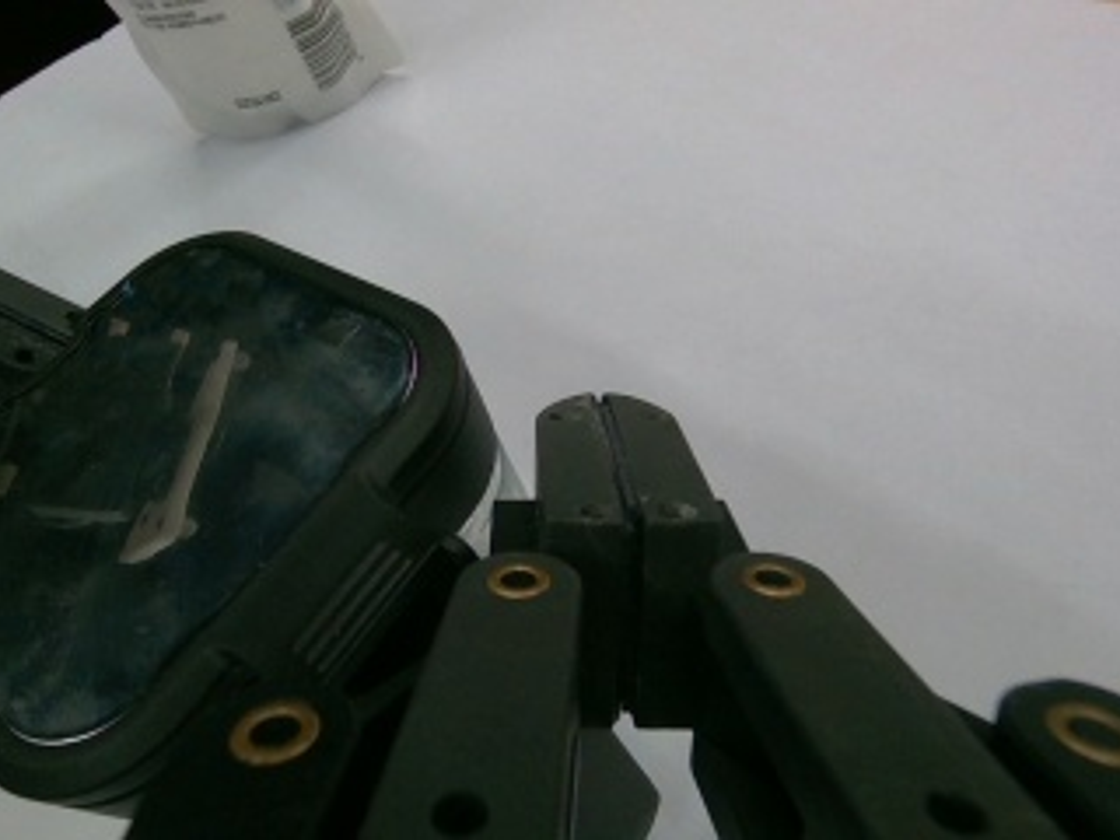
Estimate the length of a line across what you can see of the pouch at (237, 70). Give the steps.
Real span: about 9.8 cm
Edge pixels: (152, 70), (397, 70)
Span in pixels = 397 - 152 = 245 px
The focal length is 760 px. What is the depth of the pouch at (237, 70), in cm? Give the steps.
Depth = focal length * real span / span in pixels = 760 * 9.8 / 245 = 30.4 cm
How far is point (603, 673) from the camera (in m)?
0.078
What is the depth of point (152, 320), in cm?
11.8
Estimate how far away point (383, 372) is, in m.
0.100
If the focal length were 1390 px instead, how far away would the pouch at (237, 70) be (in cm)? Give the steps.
Depth = focal length * real span / span in pixels = 1390 * 9.8 / 245 = 55.6 cm
